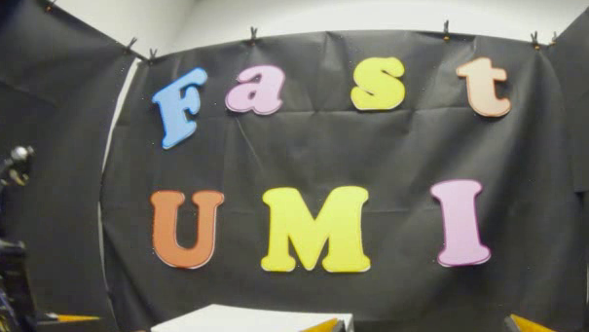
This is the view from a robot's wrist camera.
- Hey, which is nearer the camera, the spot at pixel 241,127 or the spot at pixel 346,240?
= spot at pixel 346,240
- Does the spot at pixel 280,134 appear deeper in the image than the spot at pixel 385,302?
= Yep
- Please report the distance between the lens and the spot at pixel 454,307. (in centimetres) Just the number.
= 77.8
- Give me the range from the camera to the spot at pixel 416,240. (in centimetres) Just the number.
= 88.1
